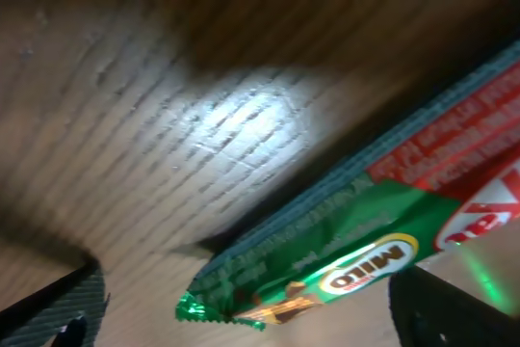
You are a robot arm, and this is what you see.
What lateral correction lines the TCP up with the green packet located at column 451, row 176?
Right 0.039m

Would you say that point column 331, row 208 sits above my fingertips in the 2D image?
Yes

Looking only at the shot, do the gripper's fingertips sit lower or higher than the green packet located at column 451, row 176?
Lower

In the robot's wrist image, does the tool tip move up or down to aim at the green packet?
Up

